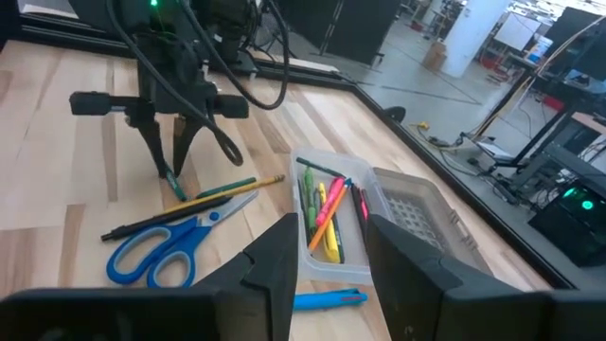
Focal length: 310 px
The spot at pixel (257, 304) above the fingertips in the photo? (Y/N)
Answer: N
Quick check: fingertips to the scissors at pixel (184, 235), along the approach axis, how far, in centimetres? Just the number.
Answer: 17.6
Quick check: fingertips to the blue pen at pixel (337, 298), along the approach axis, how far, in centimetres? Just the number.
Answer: 15.6
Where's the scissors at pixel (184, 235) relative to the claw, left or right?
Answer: left
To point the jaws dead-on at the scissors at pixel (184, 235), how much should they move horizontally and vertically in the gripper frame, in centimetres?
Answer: 13.4 left and 11.6 down
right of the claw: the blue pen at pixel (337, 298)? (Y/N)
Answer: Y
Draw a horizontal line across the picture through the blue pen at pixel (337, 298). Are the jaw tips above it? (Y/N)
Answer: Y
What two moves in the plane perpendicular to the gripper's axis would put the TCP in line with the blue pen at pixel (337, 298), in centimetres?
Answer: 2.4 right and 17.9 down
